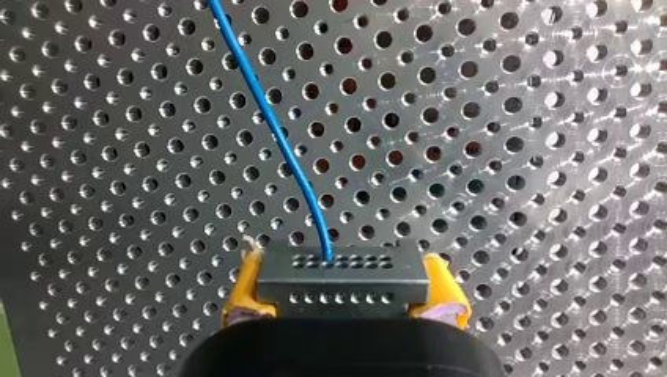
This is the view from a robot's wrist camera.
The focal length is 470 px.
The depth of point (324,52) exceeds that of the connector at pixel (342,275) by 13.2 centimetres.
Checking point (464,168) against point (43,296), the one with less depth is point (464,168).
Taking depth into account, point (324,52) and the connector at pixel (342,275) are 16.2 centimetres apart.
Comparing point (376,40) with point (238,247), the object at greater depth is point (238,247).
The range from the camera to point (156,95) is 25.9 centimetres.
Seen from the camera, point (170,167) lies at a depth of 26.9 centimetres.
